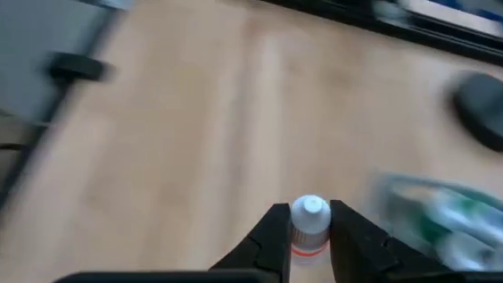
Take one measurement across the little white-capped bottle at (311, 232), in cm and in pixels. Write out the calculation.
Real span ≈ 2.2 cm
Endpoints: (310, 194), (312, 256)
Span in the image = √((312 − 310)² + (256 − 194)²) = 62 px
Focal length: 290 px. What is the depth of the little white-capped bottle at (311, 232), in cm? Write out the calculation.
Depth = focal length × real span / span in the image = 290 × 2.2 / 62 = 10.3 cm
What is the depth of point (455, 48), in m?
0.537
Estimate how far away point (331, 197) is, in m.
0.307
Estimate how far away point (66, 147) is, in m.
0.262
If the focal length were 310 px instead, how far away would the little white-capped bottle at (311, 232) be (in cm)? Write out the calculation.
Depth = focal length × real span / span in the image = 310 × 2.2 / 62 = 11.0 cm
